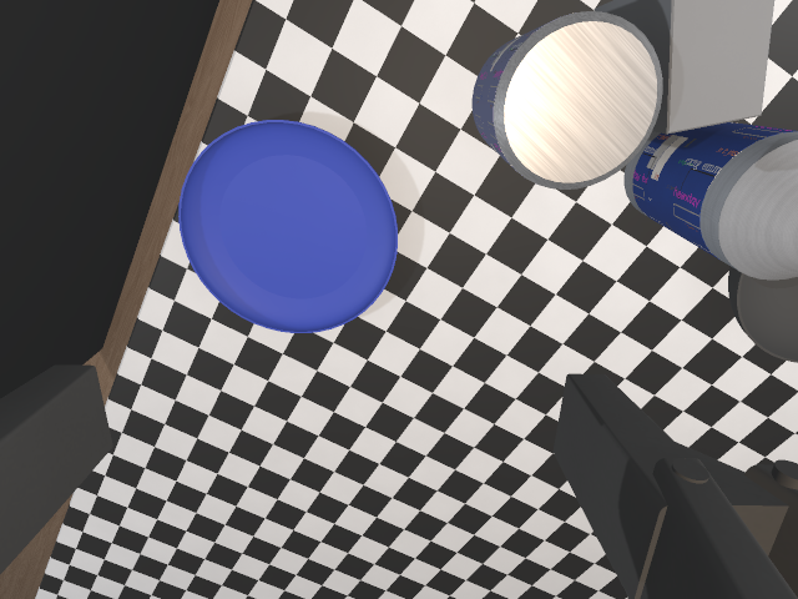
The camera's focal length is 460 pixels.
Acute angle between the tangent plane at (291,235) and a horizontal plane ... 0 degrees
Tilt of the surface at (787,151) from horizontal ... 59 degrees
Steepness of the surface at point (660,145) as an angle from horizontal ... 90 degrees
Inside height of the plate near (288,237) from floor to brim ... 1.4 cm
